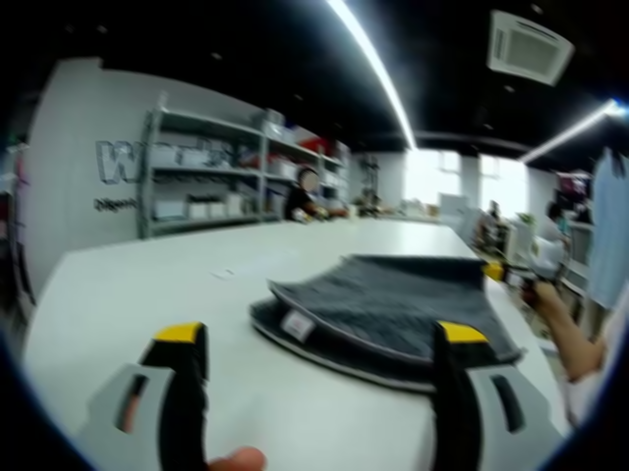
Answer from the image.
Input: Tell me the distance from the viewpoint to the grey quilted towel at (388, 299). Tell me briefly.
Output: Close to 0.29 m.
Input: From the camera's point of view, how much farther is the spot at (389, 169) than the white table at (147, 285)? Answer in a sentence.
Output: My estimate is 5.64 m.
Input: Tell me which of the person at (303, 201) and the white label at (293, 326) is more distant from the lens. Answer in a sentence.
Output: The person is further.
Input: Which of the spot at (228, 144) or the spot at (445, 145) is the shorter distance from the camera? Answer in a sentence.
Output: The spot at (228, 144) is closest.
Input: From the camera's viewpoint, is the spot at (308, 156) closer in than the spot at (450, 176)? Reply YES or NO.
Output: YES
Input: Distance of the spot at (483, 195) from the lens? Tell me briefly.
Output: About 4.41 m from the camera.
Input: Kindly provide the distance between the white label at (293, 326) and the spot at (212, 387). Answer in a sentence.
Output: I'd say 0.11 m.
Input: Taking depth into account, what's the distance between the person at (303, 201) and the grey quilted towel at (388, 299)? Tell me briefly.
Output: Estimated: 1.98 m.
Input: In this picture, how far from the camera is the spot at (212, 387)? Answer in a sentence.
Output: I'd say 0.13 m.
